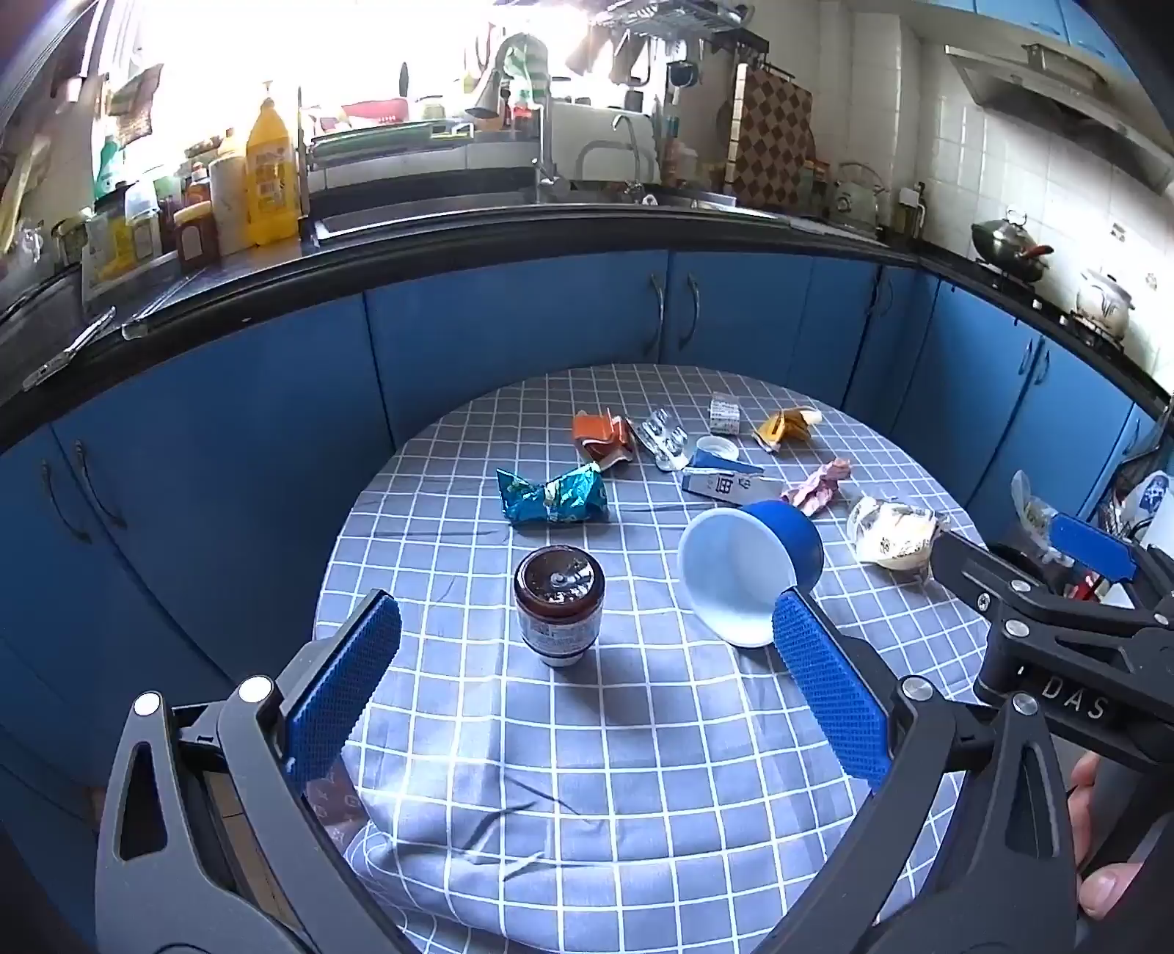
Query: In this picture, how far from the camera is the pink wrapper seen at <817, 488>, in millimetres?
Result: about 369 mm
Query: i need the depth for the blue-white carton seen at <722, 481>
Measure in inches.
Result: about 13.9 in
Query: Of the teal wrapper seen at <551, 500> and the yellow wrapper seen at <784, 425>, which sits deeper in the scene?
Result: the yellow wrapper
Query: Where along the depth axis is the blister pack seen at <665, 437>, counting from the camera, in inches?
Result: about 16.8 in
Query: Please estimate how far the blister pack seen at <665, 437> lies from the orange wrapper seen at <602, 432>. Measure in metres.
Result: about 0.080 m
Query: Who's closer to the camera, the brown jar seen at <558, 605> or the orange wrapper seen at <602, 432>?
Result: the brown jar
